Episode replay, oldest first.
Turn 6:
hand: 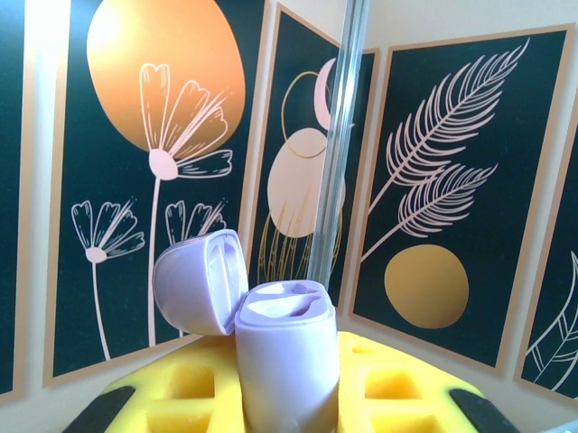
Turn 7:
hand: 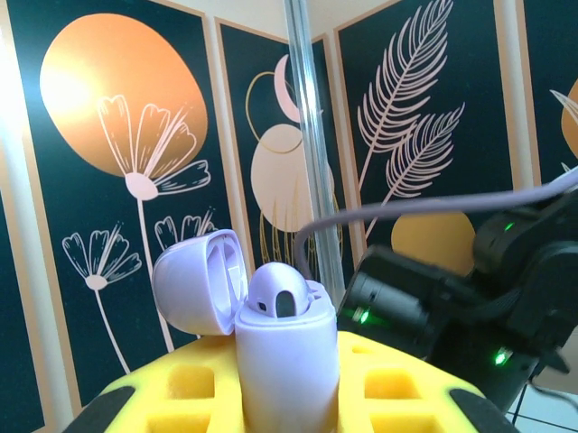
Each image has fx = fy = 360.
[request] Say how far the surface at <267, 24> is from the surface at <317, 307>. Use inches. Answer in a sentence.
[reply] The Euclidean distance from the surface at <267, 24> to the surface at <317, 307> measures 34.5 inches.
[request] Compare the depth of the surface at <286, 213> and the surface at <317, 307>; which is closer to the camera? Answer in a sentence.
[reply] From the camera's viewpoint, the closer of the surface at <286, 213> and the surface at <317, 307> is the surface at <317, 307>.
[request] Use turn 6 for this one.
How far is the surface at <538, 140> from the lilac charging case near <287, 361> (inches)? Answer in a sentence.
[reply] The segment joining the surface at <538, 140> and the lilac charging case near <287, 361> has a length of 28.7 inches.
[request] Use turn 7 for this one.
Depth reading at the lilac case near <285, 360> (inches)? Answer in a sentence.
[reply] The distance from the camera to the lilac case near <285, 360> is 2.4 inches.
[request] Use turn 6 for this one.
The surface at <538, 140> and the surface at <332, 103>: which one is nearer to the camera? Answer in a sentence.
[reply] For the surface at <538, 140> versus the surface at <332, 103>, closer to the camera is the surface at <538, 140>.
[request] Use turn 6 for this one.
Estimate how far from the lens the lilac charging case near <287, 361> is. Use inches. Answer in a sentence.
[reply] The lilac charging case near <287, 361> appears at a camera distance of 2.5 inches.
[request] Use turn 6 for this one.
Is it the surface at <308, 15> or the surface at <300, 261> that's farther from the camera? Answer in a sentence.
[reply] Of the pair the surface at <308, 15> and the surface at <300, 261>, the one farther out is the surface at <300, 261>.
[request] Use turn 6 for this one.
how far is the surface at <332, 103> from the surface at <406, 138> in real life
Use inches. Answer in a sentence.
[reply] Taking depth into account, the surface at <406, 138> and the surface at <332, 103> are 7.7 inches apart.
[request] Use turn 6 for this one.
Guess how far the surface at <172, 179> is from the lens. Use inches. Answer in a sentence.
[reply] The surface at <172, 179> is at a depth of 22.0 inches.
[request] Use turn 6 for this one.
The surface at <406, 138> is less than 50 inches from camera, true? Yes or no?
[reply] yes
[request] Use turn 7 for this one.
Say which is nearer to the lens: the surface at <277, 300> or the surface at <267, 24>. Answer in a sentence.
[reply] Of the surface at <277, 300> and the surface at <267, 24>, the shallower in depth is the surface at <277, 300>.
